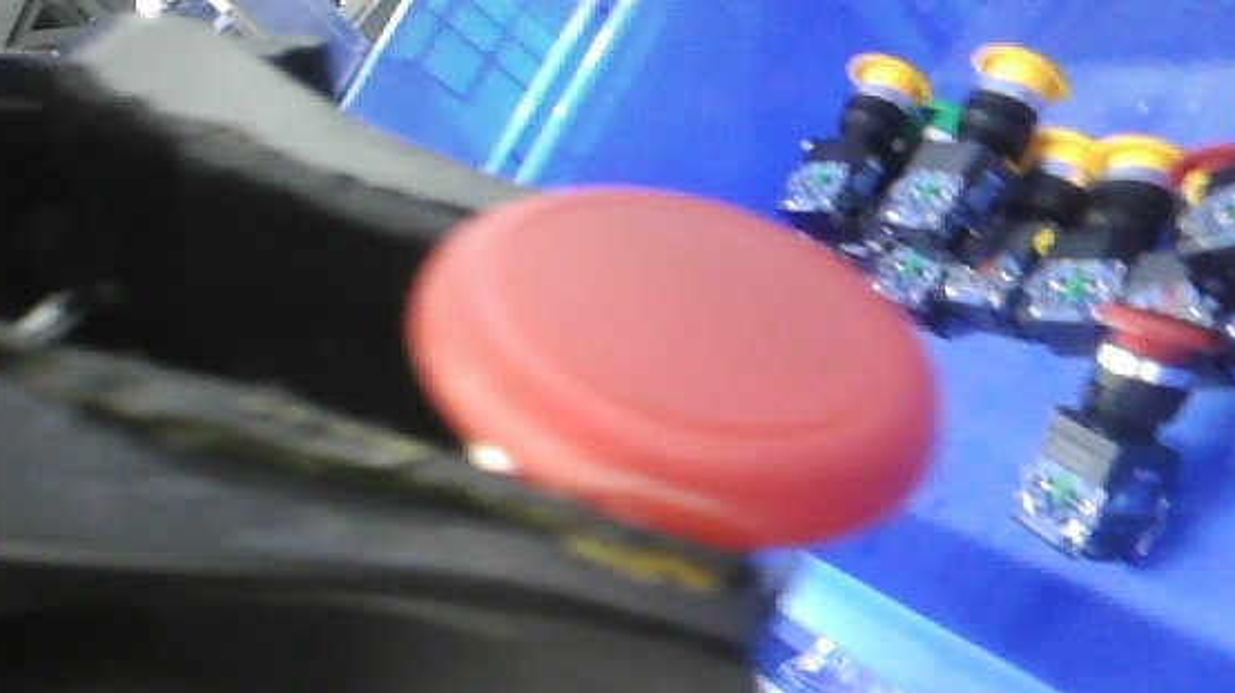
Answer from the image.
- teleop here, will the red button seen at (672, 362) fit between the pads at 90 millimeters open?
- yes
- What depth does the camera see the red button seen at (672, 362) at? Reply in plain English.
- From the viewpoint of this photo, the red button seen at (672, 362) is 0.073 meters away.
